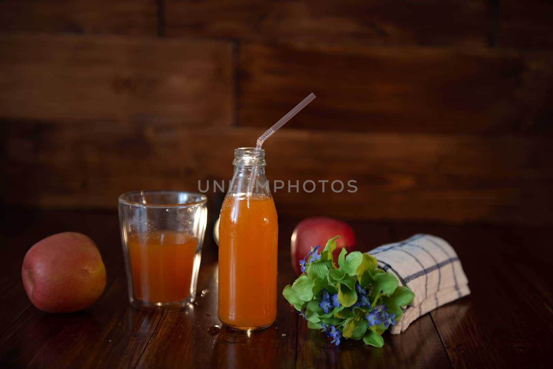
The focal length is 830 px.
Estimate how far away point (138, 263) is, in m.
0.813
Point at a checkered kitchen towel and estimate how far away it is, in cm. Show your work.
Position in the image: (423, 274)
Opposite edges: (400, 242), (443, 304)
Span in pixels = sqrt((443 - 400)**2 + (304 - 242)**2) = 75 px
Physical span ~ 7.6 cm
Distance from the camera = focal length * physical span / span in pixels = 830 * 7.6 / 75 = 84.1 cm
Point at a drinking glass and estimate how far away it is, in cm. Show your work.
Position in the image: (162, 246)
Opposite edges: (161, 310), (163, 191)
Span in pixels = sqrt((163 - 161)**2 + (310 - 191)**2) = 119 px
Physical span ~ 11.7 cm
Distance from the camera = focal length * physical span / span in pixels = 830 * 11.7 / 119 = 81.6 cm
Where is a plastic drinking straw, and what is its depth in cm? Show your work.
Position in the image: (271, 132)
Opposite edges: (247, 206), (311, 92)
Span in pixels = sqrt((311 - 247)**2 + (206 - 92)**2) = 131 px
Physical span ~ 11.8 cm
Distance from the camera = focal length * physical span / span in pixels = 830 * 11.8 / 131 = 74.8 cm
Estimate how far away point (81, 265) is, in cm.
79.7
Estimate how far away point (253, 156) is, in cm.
73.7
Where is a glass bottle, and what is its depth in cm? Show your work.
Position in the image: (247, 245)
Opposite edges: (247, 328), (249, 147)
Span in pixels = sqrt((249 - 247)**2 + (328 - 147)**2) = 181 px
Physical span ~ 16.4 cm
Distance from the camera = focal length * physical span / span in pixels = 830 * 16.4 / 181 = 75.2 cm
